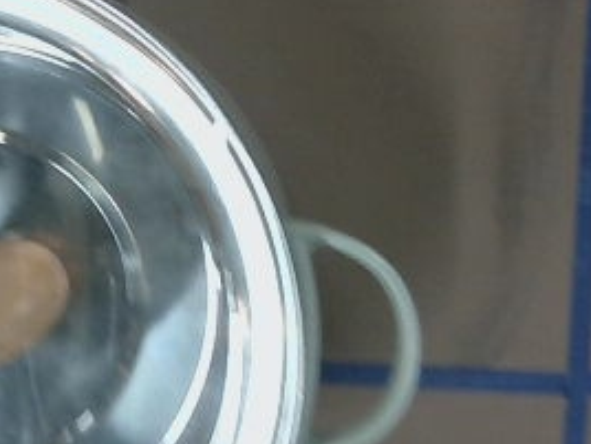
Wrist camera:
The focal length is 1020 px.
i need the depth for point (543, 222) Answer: 15.8 inches
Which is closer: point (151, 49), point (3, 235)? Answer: point (151, 49)
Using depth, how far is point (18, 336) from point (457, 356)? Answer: 6.8 inches
